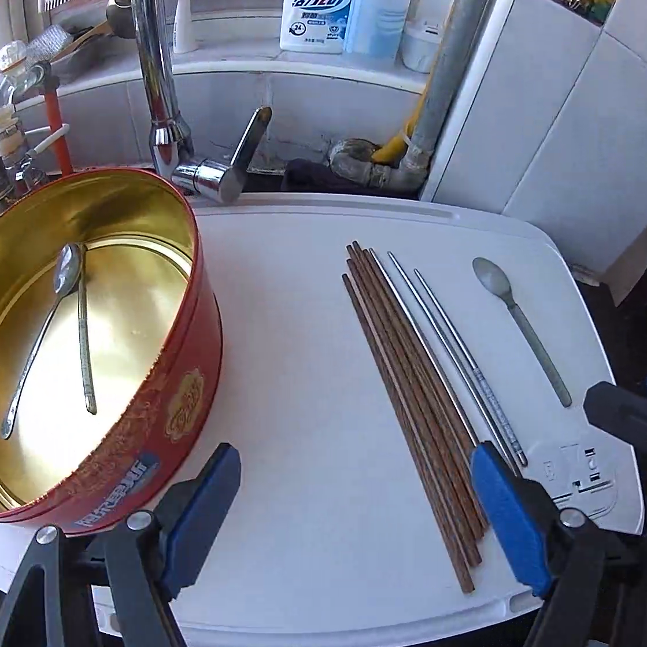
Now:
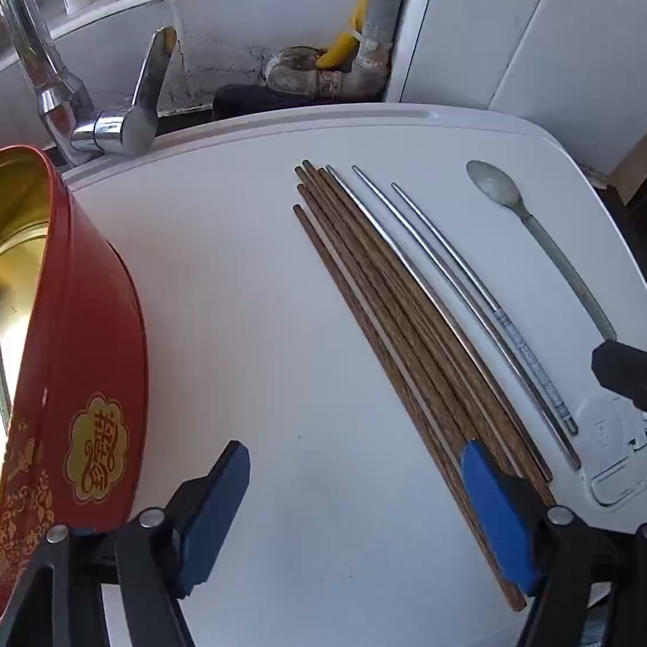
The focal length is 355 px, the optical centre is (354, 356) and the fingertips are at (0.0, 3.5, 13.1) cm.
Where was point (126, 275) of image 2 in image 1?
[215, 299]
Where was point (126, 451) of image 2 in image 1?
[197, 415]
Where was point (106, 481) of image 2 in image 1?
[182, 428]
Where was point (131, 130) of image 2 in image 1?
[225, 183]
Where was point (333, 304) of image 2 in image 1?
[361, 349]
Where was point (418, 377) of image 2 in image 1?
[412, 405]
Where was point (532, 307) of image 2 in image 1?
[504, 371]
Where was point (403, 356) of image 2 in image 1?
[403, 390]
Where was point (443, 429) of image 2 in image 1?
[424, 442]
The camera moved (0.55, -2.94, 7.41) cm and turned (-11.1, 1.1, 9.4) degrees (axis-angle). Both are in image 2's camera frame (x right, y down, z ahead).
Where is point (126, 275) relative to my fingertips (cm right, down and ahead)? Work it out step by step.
Same point in image 1: (215, 299)
Lens distortion: too large to triangulate
Estimated depth ≈ 16.4 cm
Right of the camera ≈ -12.7 cm
Down from the camera ≈ -4.5 cm
Offset = (right, down, depth) - fingertips = (-12.7, -4.5, 16.4) - (0.0, 3.5, 13.1) = (-12.7, -8.0, 3.3) cm
Would closing now pinch that exact spot? no
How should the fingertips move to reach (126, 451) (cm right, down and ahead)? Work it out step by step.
Same point in image 1: (197, 415)
Lens distortion: too large to triangulate
Estimated depth ≈ 12.9 cm
Right of the camera ≈ -10.0 cm
Down from the camera ≈ 4.2 cm
Offset = (right, down, depth) - fingertips = (-10.0, 4.2, 12.9) - (0.0, 3.5, 13.1) = (-10.0, 0.7, -0.2) cm
Would closing now pinch that exact spot? no
